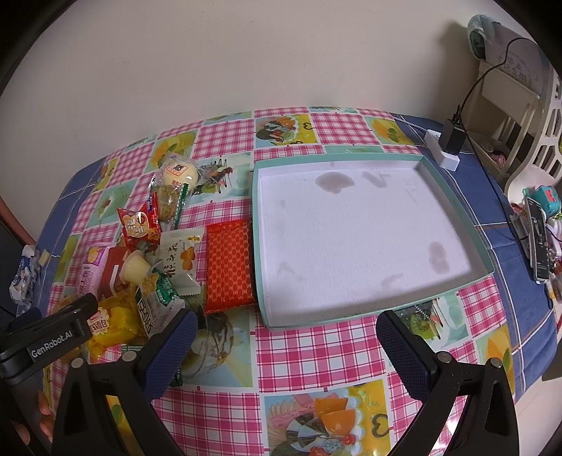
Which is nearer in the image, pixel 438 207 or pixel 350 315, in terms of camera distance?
pixel 350 315

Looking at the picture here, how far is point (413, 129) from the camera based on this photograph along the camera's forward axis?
0.432 meters

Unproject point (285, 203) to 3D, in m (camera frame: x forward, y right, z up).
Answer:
(0.324, 0.000, 0.066)

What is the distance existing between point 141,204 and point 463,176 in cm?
71.0

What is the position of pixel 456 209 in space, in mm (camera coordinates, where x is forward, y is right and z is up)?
(288, 303, 66)

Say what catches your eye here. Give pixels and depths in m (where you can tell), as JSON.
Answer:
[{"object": "black plug", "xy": [448, 144], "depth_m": 0.321}, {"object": "phone", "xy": [539, 242]}, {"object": "red patterned packet", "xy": [228, 265], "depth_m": 0.268}, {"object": "shallow teal-rimmed tray", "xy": [258, 246], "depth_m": 0.265}]

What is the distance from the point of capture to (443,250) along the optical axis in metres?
0.262

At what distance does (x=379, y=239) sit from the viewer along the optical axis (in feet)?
0.916

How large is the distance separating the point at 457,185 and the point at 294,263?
1.280ft

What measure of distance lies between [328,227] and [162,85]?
496 mm

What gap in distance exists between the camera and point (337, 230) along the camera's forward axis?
0.293 meters

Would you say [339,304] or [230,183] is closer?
[339,304]

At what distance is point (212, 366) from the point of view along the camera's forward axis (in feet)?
0.698

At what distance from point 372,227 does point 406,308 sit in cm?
12.4

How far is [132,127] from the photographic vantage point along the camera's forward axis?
0.408 metres

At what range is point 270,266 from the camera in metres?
0.272

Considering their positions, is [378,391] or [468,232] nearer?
[378,391]

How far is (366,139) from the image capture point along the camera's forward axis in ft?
1.341
